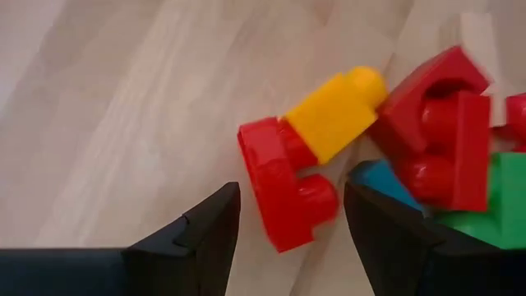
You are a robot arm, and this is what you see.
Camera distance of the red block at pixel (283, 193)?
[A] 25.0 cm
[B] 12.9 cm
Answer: B
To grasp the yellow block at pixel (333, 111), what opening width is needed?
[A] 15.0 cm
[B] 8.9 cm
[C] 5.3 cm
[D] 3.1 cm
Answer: D
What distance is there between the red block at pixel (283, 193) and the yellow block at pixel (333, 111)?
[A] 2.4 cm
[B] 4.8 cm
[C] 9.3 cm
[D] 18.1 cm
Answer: B
